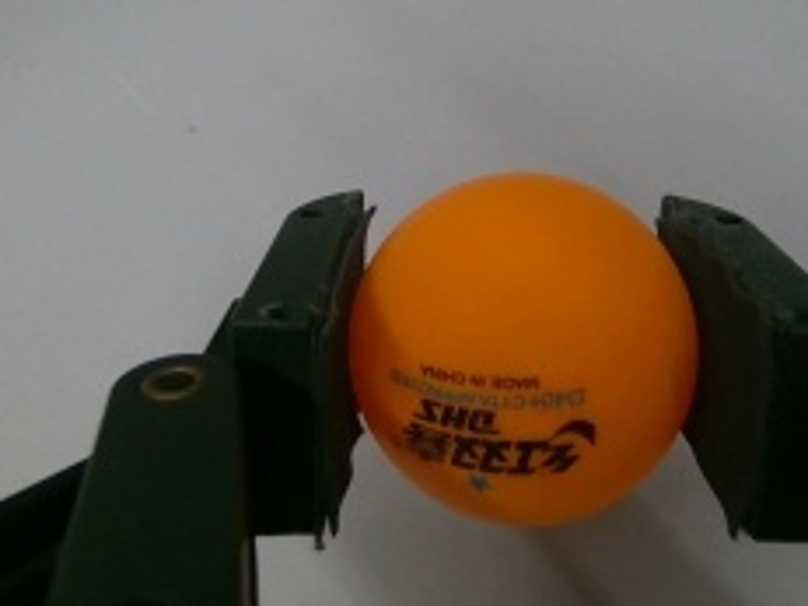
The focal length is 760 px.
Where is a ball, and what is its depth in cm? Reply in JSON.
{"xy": [522, 317], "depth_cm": 6.4}
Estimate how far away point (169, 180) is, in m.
0.16
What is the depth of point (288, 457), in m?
0.07
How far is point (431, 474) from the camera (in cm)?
6.5
